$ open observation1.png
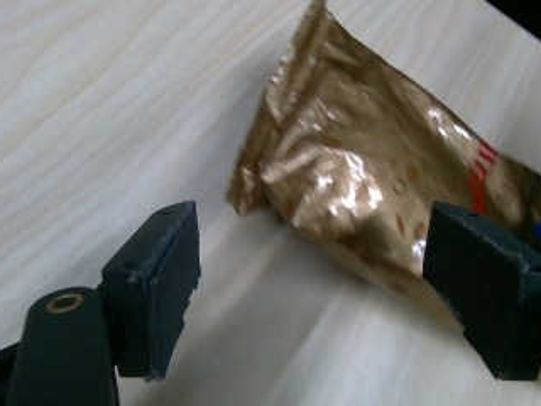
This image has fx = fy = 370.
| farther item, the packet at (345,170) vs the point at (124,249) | The packet at (345,170). |
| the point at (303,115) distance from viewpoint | 132 mm. |
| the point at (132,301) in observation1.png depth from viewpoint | 66 mm. |
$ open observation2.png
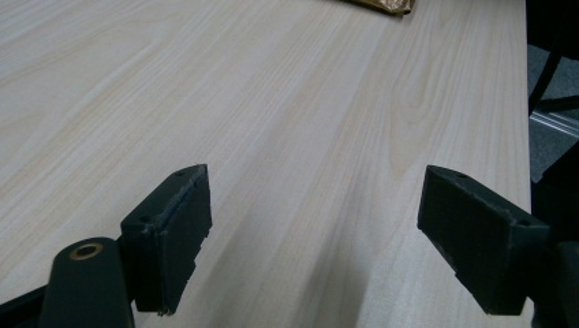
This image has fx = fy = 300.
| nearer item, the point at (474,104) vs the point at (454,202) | The point at (454,202). |
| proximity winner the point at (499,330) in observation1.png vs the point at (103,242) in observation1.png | The point at (499,330) in observation1.png. |
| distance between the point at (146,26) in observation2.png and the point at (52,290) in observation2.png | 181 mm. |
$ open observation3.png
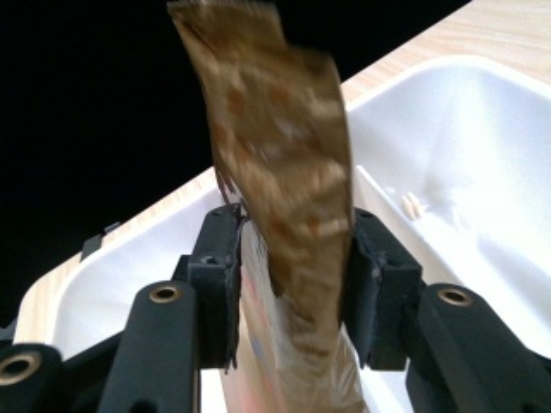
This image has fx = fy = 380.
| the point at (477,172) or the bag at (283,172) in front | The bag at (283,172). |
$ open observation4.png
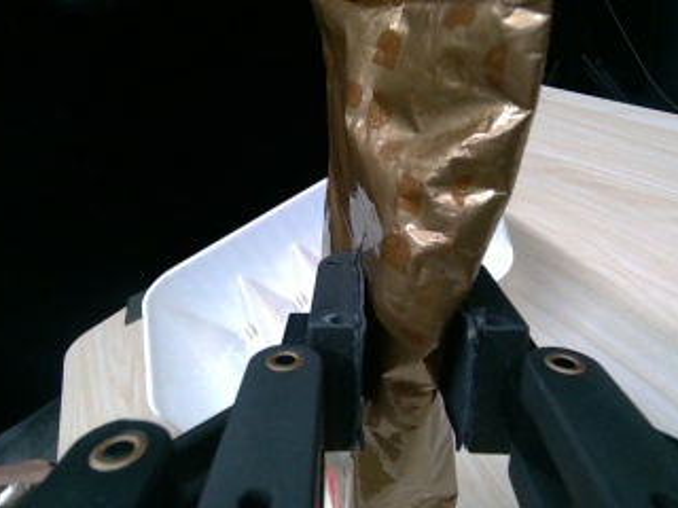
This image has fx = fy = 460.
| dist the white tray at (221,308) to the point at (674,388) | 310 mm. |
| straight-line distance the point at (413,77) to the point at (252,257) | 313 mm. |
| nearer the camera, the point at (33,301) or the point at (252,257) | The point at (252,257). |
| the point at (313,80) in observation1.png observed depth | 137 mm. |
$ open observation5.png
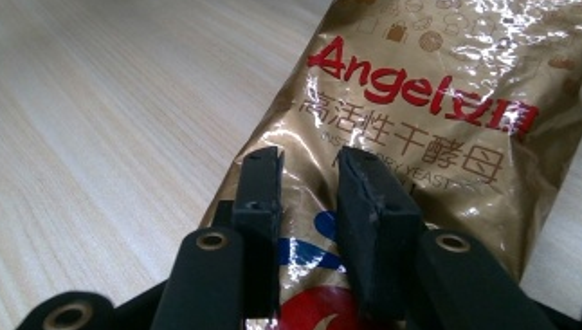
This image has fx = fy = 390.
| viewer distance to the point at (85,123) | 164 mm. |
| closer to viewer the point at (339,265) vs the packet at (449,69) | The point at (339,265). |
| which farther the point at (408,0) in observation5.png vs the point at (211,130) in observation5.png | The point at (211,130) in observation5.png. |
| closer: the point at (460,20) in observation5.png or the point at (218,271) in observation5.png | The point at (218,271) in observation5.png. |
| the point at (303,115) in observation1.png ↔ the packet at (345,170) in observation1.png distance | 25 mm. |
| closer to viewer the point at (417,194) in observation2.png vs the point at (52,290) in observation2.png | The point at (52,290) in observation2.png. |
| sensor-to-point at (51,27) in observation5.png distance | 192 mm. |
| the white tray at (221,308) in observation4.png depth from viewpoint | 379 mm. |
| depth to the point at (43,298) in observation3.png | 352 mm. |
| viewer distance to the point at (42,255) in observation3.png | 1057 mm. |
